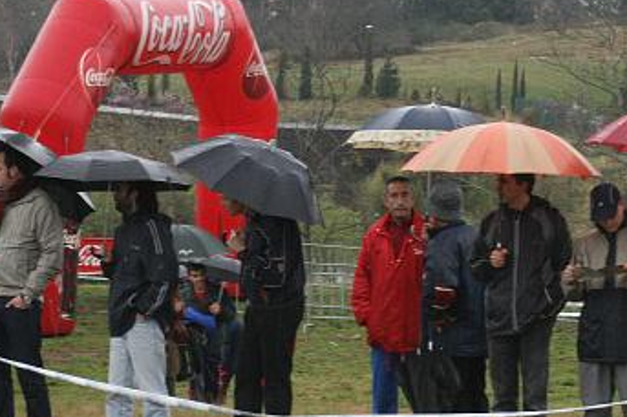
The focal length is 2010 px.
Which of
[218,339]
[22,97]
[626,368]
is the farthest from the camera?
[22,97]

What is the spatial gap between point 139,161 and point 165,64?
1379cm

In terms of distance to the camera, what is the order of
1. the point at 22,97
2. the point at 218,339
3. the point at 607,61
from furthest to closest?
the point at 607,61 > the point at 22,97 > the point at 218,339

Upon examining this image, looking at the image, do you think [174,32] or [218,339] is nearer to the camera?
[218,339]

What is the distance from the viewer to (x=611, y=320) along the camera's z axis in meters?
12.0

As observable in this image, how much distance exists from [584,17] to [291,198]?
221 ft

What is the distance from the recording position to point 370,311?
1310 cm

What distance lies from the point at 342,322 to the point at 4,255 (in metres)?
16.4

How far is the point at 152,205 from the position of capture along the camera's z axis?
13016mm

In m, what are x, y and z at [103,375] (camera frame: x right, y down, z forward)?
(-2.18, 1.74, 20.93)

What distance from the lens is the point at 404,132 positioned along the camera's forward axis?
15.0 m

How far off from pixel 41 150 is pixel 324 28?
215 feet

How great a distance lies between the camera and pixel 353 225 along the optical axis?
40.2 metres

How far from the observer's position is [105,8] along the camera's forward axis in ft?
79.9

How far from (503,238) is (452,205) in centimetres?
59

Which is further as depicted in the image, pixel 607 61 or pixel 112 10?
pixel 607 61

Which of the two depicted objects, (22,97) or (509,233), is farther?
(22,97)

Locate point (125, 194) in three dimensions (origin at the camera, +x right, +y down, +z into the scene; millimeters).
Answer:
(-1206, -87, 12955)

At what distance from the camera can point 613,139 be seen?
464 inches

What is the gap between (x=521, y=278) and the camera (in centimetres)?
1223

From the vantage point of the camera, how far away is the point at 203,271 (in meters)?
16.9

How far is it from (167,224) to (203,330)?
14.0ft

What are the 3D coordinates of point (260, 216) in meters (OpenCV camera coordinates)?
(-0.33, 0.05, 12.72)
